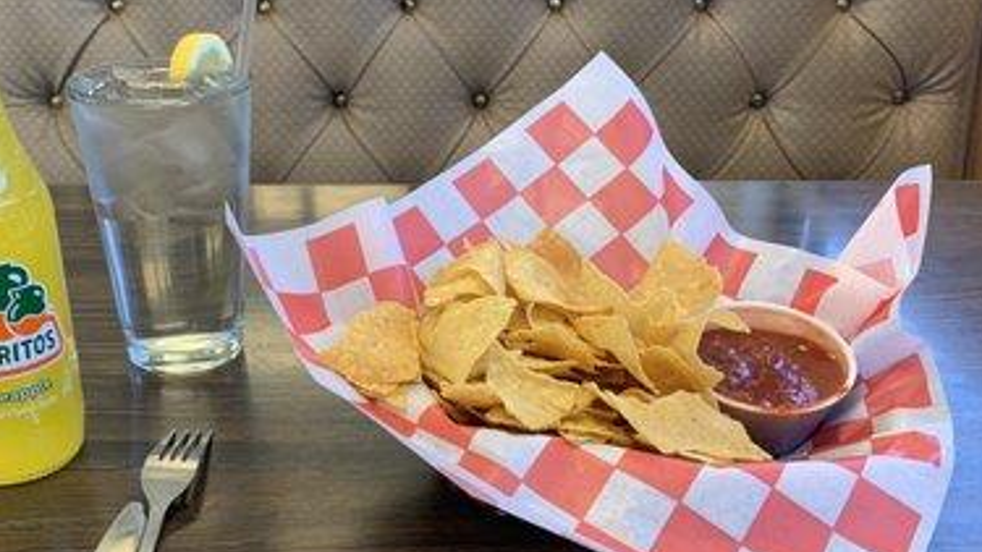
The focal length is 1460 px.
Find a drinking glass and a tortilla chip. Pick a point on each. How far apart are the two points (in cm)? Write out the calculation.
Drinking glass: at (168, 207), depth: about 74.0 cm
Tortilla chip: at (687, 427), depth: about 58.0 cm
Offset in the image plane: about 25.3 cm
Depth offset = 74.0 - 58.0 = 16.0 cm
Straight-line distance = sqrt(offset in the image plane^2 + depth offset^2) = sqrt(25.3^2 + 16.0^2) = 29.9 cm
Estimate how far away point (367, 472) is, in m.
0.651
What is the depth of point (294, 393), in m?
0.717
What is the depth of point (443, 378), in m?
0.612
